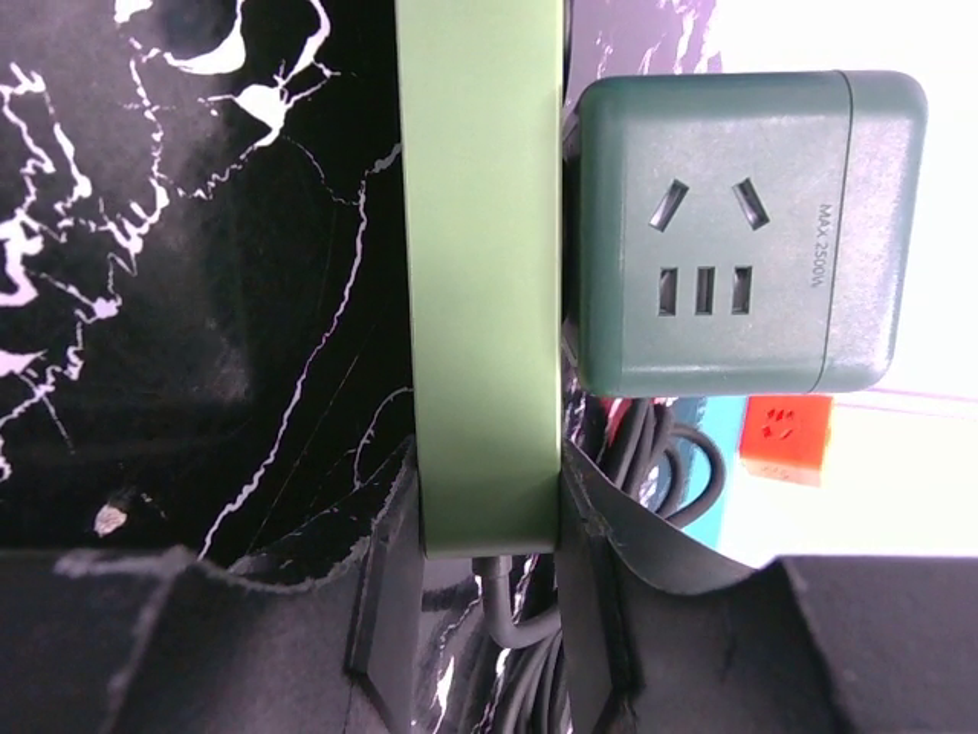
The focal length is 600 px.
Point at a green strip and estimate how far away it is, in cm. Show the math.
Pixel: (480, 61)
Endpoints: (410, 278), (558, 278)
Span in the image = 558 − 410 = 148 px
Real span ≈ 2.8 cm
Depth = focal length × real span / span in the image = 600 × 2.8 / 148 = 11.4 cm
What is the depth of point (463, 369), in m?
0.116
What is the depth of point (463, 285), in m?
0.112
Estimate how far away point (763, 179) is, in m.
0.103
